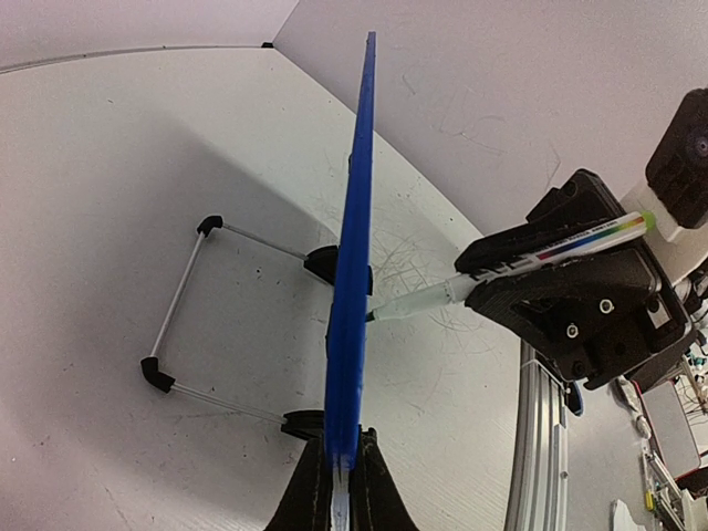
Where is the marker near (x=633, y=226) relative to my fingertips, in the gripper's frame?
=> 12.0cm to the right; 4.5cm up; 5.7cm forward
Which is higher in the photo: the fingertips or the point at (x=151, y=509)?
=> the fingertips
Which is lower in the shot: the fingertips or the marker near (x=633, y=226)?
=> the fingertips
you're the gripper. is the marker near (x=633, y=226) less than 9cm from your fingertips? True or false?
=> false
